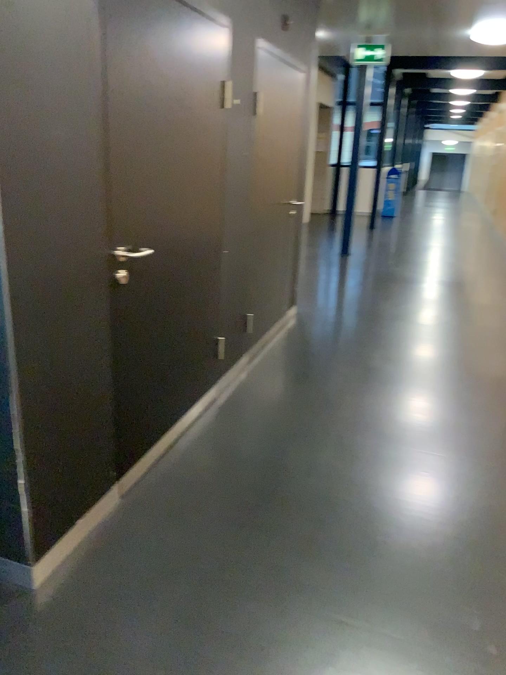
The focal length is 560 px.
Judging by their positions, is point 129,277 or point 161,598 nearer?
point 161,598

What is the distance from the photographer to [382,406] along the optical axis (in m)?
3.28

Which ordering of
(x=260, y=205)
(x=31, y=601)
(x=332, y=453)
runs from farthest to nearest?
1. (x=260, y=205)
2. (x=332, y=453)
3. (x=31, y=601)

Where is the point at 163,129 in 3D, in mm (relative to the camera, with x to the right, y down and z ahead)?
(-354, -803, 2236)

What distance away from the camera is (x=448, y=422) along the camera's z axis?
3.12 m

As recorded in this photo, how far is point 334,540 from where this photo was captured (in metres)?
2.13

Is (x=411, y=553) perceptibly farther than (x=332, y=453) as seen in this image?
No

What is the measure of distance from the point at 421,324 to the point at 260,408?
2183 millimetres

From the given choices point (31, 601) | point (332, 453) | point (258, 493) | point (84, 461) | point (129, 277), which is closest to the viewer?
point (31, 601)

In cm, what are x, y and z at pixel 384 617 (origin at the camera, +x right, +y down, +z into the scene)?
(42, 91, 178)

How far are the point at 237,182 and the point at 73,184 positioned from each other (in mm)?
1485

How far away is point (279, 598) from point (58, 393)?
0.99 meters

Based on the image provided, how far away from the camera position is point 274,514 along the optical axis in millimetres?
2271

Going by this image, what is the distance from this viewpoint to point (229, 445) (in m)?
2.79

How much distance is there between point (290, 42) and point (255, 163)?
1.00 metres

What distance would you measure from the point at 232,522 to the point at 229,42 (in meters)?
2.26

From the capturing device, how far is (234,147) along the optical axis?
118 inches

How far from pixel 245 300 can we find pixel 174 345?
1076mm

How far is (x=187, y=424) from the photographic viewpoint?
2893 mm

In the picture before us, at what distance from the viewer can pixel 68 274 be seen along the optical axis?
1772 millimetres

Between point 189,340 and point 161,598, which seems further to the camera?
point 189,340

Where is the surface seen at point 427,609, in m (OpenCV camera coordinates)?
(0.57, 0.91, 1.82)

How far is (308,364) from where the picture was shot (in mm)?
3855
